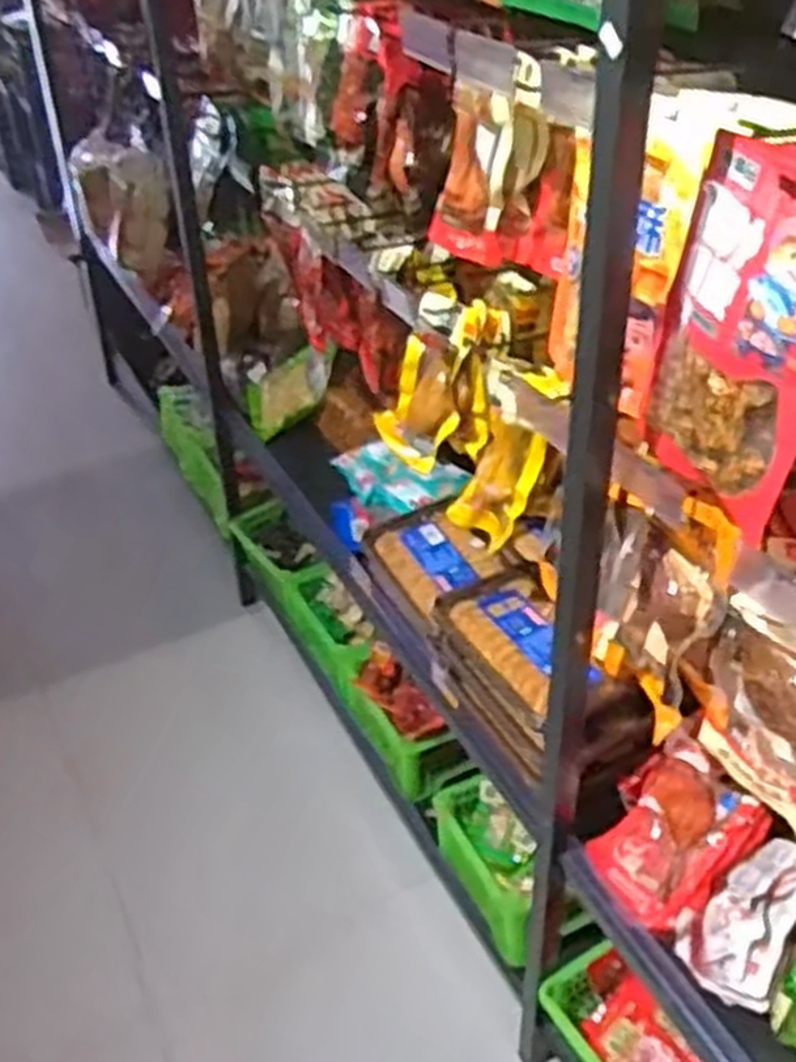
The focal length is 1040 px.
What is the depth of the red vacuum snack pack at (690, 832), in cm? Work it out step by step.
Edge pixels: (631, 919), (753, 798)
Physical size ≈ 19.7 cm
Apparent size = √((753 − 631)² + (919 − 798)²) = 172 px
Depth = focal length × physical size / apparent size = 1040 × 19.7 / 172 = 119.1 cm
